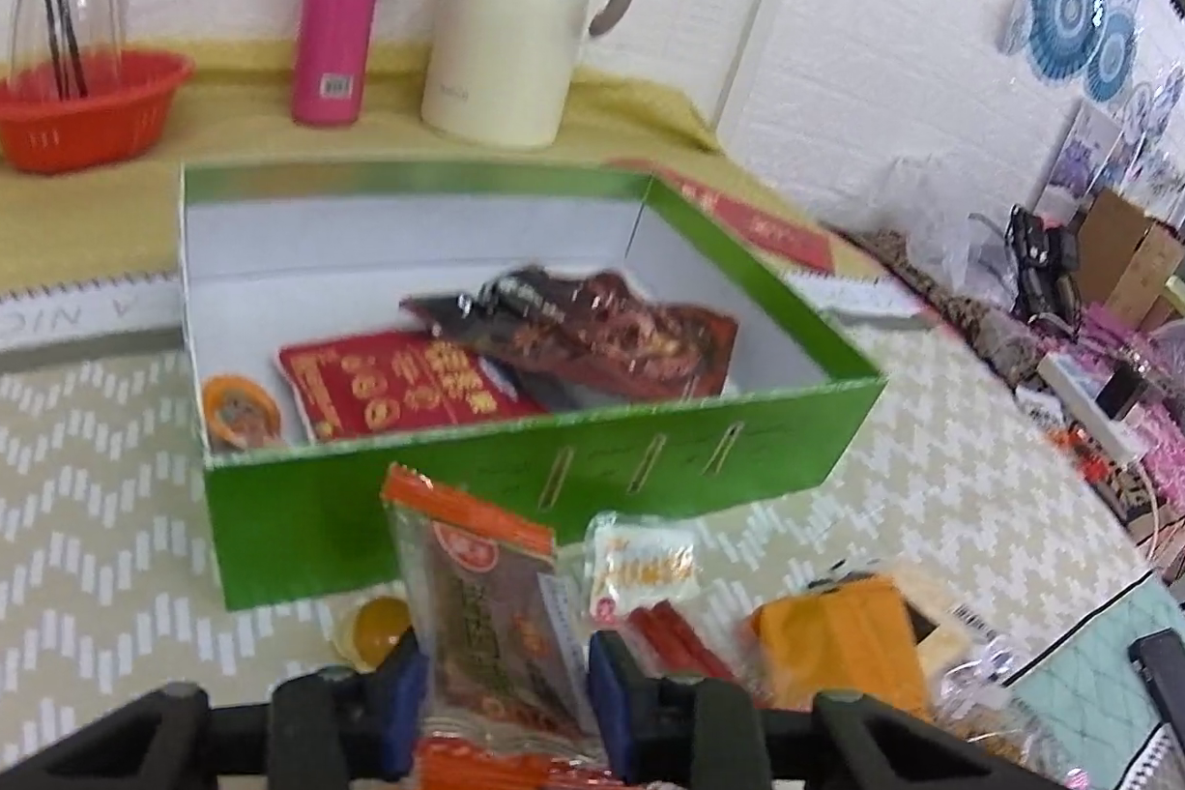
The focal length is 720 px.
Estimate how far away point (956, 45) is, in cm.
79.4
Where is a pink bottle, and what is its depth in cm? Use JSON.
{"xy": [339, 20], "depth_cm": 49.7}
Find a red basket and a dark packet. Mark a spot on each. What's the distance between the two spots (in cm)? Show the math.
Red basket: pixel (83, 107), depth ≈ 36.7 cm
Dark packet: pixel (605, 330), depth ≈ 33.1 cm
Difference in the image plane ≈ 37.7 cm
Depth difference = 36.7 - 33.1 = 3.6 cm
Distance = sqrt(difference in the image plane^2 + depth difference^2) = sqrt(37.7^2 + 3.6^2) = 37.9 cm
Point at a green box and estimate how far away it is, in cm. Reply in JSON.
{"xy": [537, 455], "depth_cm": 22.2}
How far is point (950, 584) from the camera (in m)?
0.31
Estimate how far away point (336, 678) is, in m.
0.10
